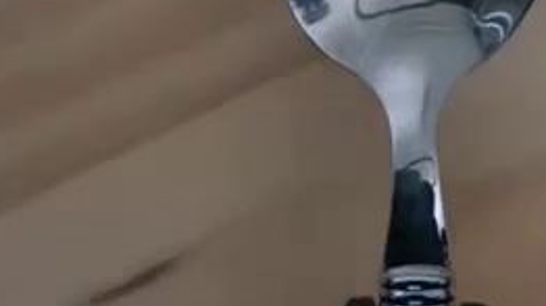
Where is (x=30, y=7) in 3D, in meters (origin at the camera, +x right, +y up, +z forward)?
(-0.044, 0.026, 0.133)

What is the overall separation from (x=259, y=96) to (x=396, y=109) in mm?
36

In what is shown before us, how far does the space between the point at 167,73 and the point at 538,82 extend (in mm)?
70

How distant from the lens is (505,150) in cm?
12.5

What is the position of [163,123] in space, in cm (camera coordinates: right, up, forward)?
(-2.0, 0.5, 13.2)

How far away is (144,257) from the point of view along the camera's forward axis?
0.135m

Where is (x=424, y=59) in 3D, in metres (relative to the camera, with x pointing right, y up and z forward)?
(0.022, 0.014, 0.099)

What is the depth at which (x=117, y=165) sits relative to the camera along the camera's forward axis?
134 millimetres

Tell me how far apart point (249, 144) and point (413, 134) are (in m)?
0.039

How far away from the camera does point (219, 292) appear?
13.4cm

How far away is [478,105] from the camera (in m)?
0.125

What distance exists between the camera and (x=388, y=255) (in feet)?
0.326

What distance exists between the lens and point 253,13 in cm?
13.0

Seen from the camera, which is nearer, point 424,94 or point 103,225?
point 424,94

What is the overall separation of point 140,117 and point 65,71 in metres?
0.016

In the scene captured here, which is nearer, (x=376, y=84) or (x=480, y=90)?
(x=376, y=84)

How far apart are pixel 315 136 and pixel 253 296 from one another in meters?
0.034

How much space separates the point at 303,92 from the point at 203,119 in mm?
20

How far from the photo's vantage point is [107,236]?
135 mm

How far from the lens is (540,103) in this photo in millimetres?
124
